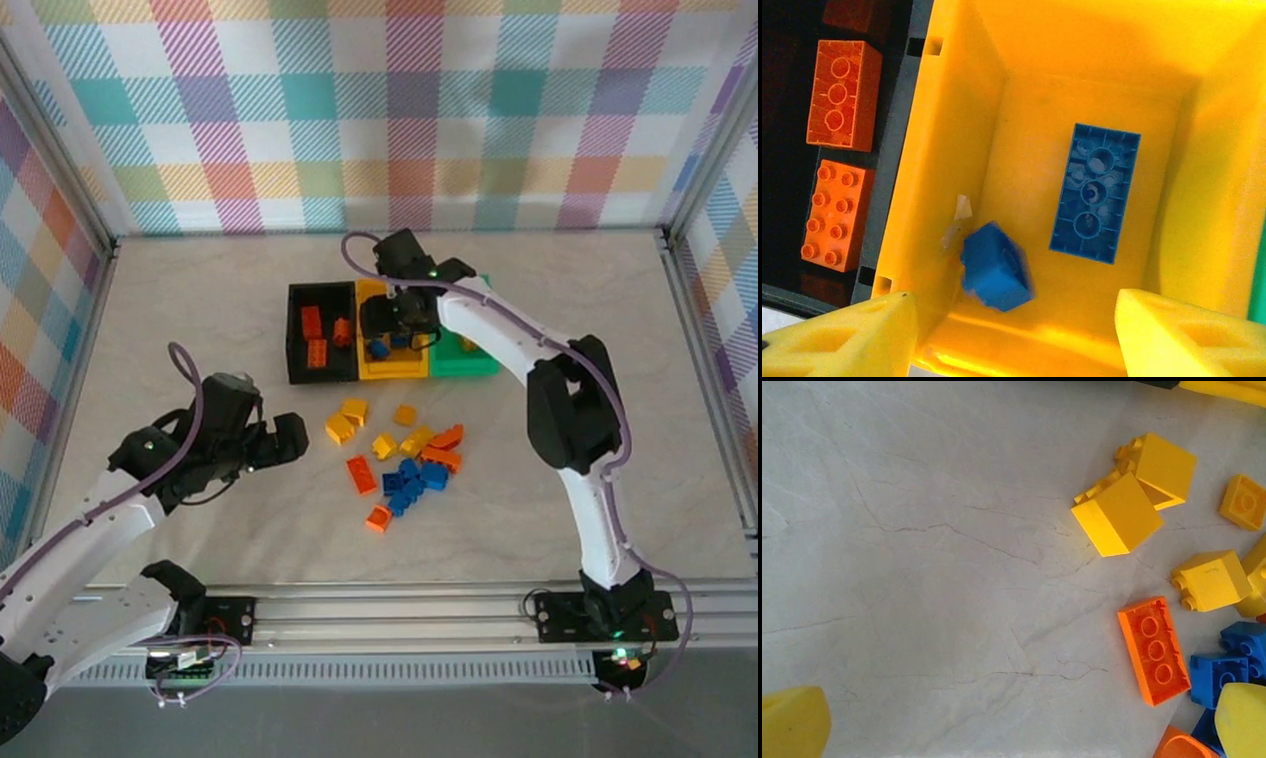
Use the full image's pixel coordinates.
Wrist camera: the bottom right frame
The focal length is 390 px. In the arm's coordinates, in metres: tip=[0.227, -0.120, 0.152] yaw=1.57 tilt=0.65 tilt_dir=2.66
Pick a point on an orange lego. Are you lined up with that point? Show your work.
Orange lego: at (1155, 649)
Going straight down, the gripper lands at: (941, 646)
Error right in the image ≈ 0.136 m
Error up in the image ≈ -0.006 m
Image right, in the arm's axes = (cos(yaw), sin(yaw)) = (cos(1.57), sin(1.57)) = (0.001, 1.000)
Image up, in the arm's axes = (-sin(yaw), cos(yaw)) = (-1.000, 0.001)
Move = error right × image right + error up × image up = 0.136 × (0.001, 1.000) + (-0.006) × (-1.000, 0.001) = (0.006, 0.136) m
Goal = tip + move = (0.227, -0.120) + (0.006, 0.136) = (0.233, 0.016) m
Length of the move = √(0.006² + 0.136²) = 0.136 m
Lined up (within 0.02 m)? 0.136 ≥ 0.02, so no
